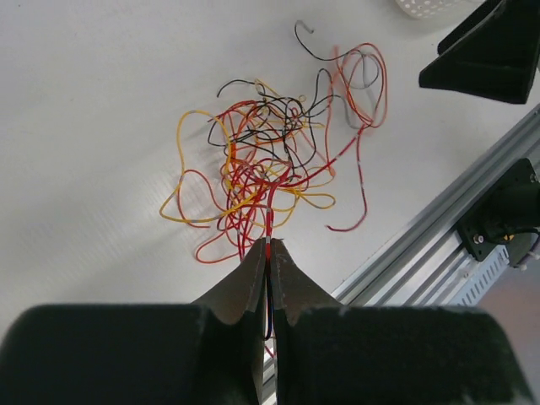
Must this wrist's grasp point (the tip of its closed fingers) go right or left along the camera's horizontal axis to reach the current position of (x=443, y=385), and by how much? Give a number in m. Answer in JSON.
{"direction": "right", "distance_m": 0.017}

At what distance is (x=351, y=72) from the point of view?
386 millimetres

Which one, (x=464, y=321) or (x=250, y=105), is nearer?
(x=464, y=321)

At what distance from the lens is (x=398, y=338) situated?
0.098ft

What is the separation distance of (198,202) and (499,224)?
17.25 inches

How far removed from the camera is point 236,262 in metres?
0.336

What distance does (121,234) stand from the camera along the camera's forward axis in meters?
0.299

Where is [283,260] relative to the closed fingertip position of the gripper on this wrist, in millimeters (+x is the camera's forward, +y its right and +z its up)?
(-37, 10, 0)

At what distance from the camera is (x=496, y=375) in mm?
28

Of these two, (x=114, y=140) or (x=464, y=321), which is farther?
(x=114, y=140)

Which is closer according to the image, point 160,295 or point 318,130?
point 160,295

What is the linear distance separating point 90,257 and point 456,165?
476 mm

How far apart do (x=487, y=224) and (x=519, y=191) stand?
69mm

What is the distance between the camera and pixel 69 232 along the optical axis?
28.4 centimetres

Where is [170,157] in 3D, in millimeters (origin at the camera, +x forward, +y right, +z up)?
(317, -85, 51)

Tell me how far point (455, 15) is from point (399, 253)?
13.38 inches

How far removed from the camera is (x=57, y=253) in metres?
0.281

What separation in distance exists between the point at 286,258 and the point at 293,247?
24.6 centimetres

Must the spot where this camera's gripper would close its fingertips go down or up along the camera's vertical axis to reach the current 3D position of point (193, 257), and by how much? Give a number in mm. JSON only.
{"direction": "down", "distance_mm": 29}

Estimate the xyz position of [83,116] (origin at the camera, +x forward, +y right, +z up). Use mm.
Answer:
(293, -154, 84)

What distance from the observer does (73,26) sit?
29.3cm

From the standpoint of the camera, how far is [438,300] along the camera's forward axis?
0.431 metres

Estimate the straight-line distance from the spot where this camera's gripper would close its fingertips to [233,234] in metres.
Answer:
0.188

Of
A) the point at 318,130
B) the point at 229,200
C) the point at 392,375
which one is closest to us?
the point at 392,375

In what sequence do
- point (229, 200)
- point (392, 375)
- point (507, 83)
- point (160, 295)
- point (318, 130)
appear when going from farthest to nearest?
point (318, 130), point (229, 200), point (160, 295), point (507, 83), point (392, 375)

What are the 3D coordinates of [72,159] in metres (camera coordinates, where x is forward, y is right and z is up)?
(0.288, -0.161, 0.044)

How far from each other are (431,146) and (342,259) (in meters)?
0.209
